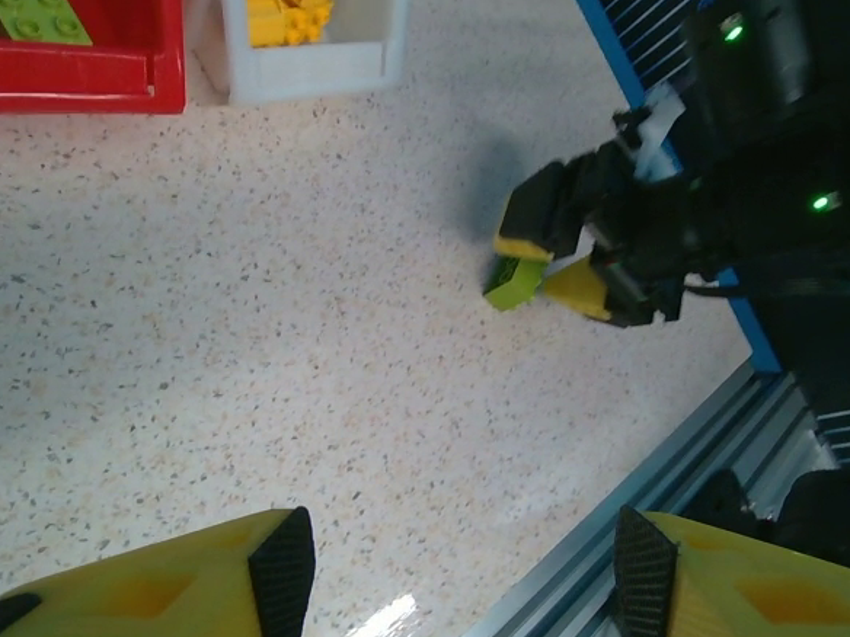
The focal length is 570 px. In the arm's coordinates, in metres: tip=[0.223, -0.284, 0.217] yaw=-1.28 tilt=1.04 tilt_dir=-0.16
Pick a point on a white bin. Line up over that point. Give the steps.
White bin: pixel (358, 57)
Where the gripper would land: (184, 561)
Error right in the picture ≈ 0.034 m
Error up in the picture ≈ 0.286 m
Picture right, in the arm's axes = (cos(yaw), sin(yaw)) = (cos(-1.28), sin(-1.28)) = (0.287, -0.958)
Picture up, in the arm's axes = (-sin(yaw), cos(yaw)) = (0.958, 0.287)
Move = error right * picture right + error up * picture up = 0.034 * (0.287, -0.958) + 0.286 * (0.958, 0.287) = (0.284, 0.050) m
New position = tip + move = (0.223, -0.284) + (0.284, 0.050) = (0.507, -0.234) m
Distance to move = sqrt(0.284^2 + 0.050^2) = 0.288 m
Lined up already (within 0.02 m)? 0.288 >= 0.02, so no
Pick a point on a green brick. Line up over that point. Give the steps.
Green brick: pixel (517, 278)
Where the gripper would land: (184, 561)
Error right in the picture ≈ 0.168 m
Error up in the picture ≈ 0.182 m
Picture right, in the arm's axes = (cos(yaw), sin(yaw)) = (cos(-1.28), sin(-1.28)) = (0.287, -0.958)
Picture up, in the arm's axes = (-sin(yaw), cos(yaw)) = (0.958, 0.287)
Move = error right * picture right + error up * picture up = 0.168 * (0.287, -0.958) + 0.182 * (0.958, 0.287) = (0.223, -0.109) m
New position = tip + move = (0.223, -0.284) + (0.223, -0.109) = (0.446, -0.393) m
Distance to move = sqrt(0.223^2 + (-0.109)^2) = 0.248 m
Lined up already (within 0.02 m)? 0.248 >= 0.02, so no
